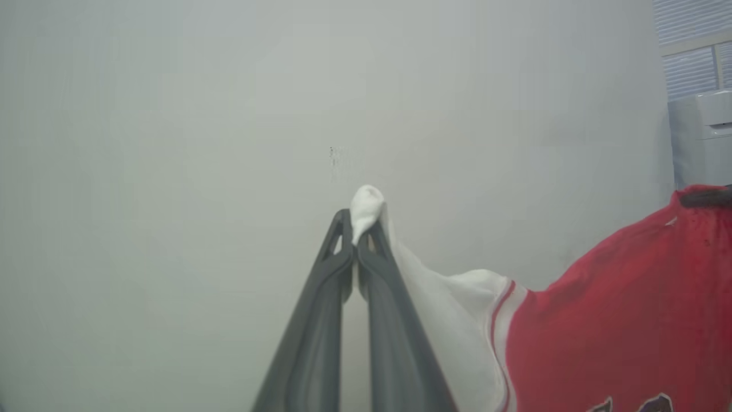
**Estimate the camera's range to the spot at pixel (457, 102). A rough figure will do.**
Roughly 53 cm.

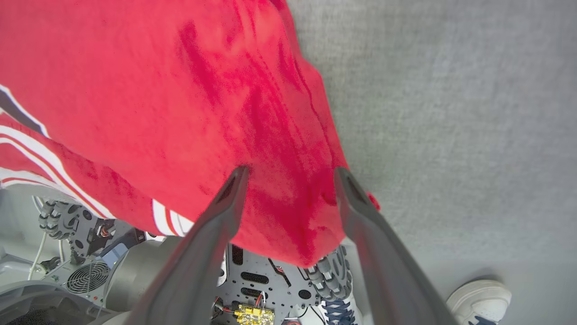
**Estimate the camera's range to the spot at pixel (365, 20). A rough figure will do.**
Roughly 9 cm.

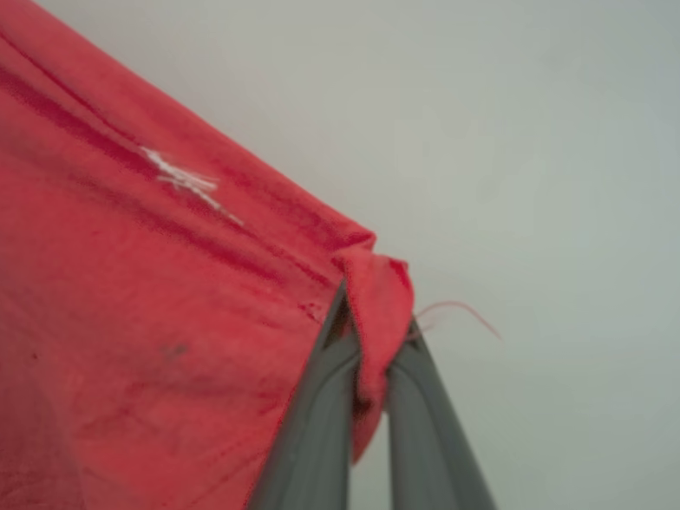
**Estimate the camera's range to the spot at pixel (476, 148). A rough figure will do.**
Roughly 29 cm.

